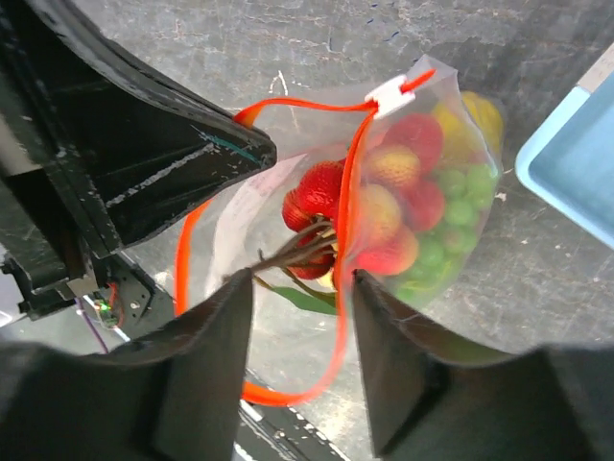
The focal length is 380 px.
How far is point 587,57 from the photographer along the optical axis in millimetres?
295

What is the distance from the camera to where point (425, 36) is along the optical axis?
13.27 inches

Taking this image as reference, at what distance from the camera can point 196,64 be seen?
1.435 ft

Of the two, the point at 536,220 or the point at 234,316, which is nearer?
the point at 234,316

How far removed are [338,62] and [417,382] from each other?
0.36m

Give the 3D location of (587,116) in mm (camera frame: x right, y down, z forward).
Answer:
(227, -93, 300)

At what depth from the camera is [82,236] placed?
12.6cm

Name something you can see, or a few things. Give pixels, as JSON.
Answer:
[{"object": "zipper", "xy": [346, 206]}, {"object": "slider", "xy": [389, 93]}, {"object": "food", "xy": [403, 197]}]

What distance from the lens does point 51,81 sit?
98 millimetres

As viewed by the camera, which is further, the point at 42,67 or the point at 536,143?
the point at 536,143

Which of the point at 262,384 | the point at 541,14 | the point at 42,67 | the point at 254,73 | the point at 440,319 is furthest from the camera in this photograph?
the point at 262,384

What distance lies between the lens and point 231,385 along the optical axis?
10.6cm

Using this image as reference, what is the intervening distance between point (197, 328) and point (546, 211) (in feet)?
1.11

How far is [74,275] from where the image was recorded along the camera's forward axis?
118mm

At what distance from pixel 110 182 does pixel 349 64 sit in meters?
0.30

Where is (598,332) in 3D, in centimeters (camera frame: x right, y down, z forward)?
(25.8, 8.9, 32.8)

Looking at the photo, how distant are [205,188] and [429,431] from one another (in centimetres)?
12.5

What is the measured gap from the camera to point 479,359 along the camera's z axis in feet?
0.21
